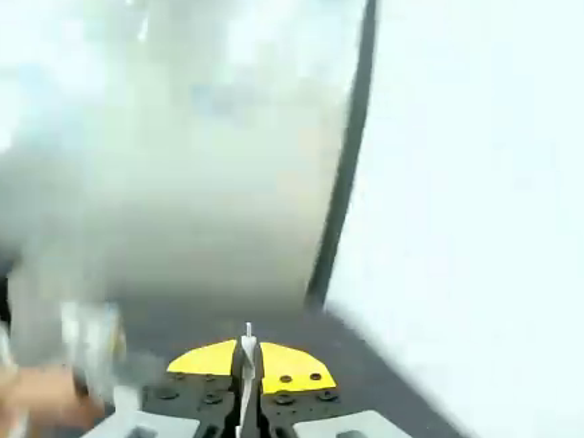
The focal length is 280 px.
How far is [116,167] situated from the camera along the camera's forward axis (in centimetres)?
68.3

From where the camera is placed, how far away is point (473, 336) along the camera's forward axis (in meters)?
0.433

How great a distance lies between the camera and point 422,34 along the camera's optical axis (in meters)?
0.629

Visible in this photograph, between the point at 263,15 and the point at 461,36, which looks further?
the point at 263,15

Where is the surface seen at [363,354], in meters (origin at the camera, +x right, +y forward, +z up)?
(0.185, 0.636, -0.332)

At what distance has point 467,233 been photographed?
50.0 centimetres

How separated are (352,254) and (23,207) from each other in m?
1.056

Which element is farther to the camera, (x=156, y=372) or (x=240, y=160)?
(x=240, y=160)

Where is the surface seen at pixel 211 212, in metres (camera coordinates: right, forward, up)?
(-0.237, 0.814, 0.018)

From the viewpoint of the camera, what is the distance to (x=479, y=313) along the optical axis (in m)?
0.434

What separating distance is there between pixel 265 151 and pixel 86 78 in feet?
1.956

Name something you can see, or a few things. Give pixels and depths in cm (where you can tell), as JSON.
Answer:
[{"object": "thin white wire", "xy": [247, 347]}, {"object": "dark vertical post", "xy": [355, 135], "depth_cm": 90.1}]

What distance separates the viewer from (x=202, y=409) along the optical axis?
59 millimetres

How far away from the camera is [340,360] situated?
591 mm

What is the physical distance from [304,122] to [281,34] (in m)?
0.303

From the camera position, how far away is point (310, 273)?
980mm

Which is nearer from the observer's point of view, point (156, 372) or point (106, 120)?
point (156, 372)

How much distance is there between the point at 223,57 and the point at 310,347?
0.823 metres
